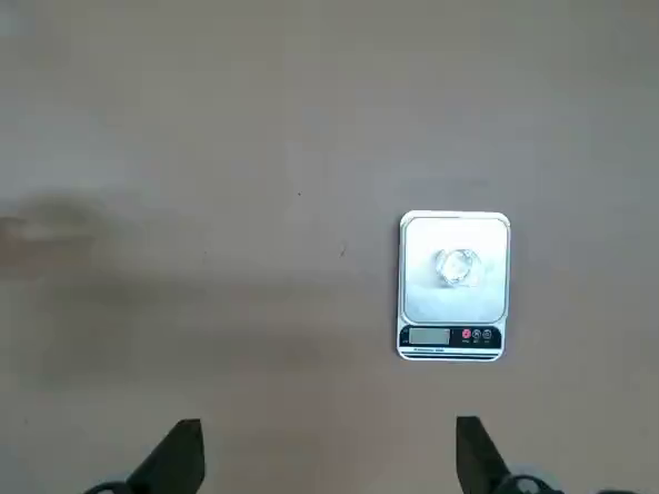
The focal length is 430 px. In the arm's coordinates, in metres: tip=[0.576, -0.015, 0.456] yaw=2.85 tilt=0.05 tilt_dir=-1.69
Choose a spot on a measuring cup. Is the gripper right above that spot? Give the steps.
Measuring cup: pixel (457, 267)
Spot straight below the gripper: (355, 288)
Offset right in the image ≈ 0.134 m
Offset up in the image ≈ 0.030 m
Image right, in the arm's axes = (cos(yaw), sin(yaw)) = (cos(2.85), sin(2.85)) = (-0.958, 0.287)
Image up, in the arm's axes = (-sin(yaw), cos(yaw)) = (-0.287, -0.958)
Move = offset right × image right + offset up × image up = 0.134 × (-0.958, 0.287) + 0.030 × (-0.287, -0.958) = (-0.137, 0.010) m
Target = tip + move = (0.576, -0.015) + (-0.137, 0.010) = (0.439, -0.005) m
Distance to move = √((-0.137)² + 0.010²) = 0.137 m
Lined up (within 0.02 m)? 0.137 ≥ 0.02, so no
